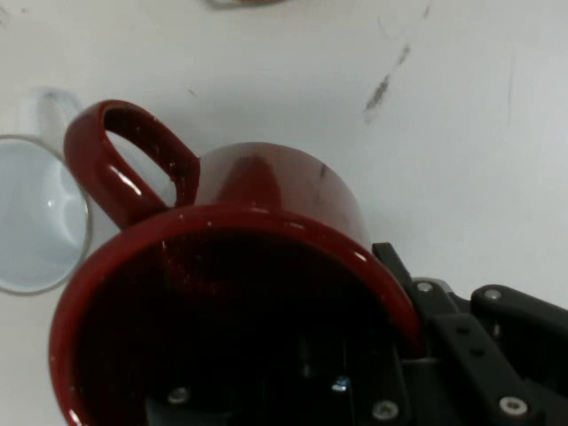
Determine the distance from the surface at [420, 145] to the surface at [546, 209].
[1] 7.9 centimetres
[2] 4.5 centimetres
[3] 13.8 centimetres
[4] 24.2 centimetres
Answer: 1
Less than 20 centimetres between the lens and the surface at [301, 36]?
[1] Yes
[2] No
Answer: 2
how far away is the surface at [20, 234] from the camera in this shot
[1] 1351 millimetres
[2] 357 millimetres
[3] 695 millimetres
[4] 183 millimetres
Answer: 2
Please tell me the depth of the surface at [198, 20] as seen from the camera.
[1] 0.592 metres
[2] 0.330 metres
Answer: 2
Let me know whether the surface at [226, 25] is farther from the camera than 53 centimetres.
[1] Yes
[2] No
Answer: 2
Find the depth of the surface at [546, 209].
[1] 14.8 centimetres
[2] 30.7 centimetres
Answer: 2
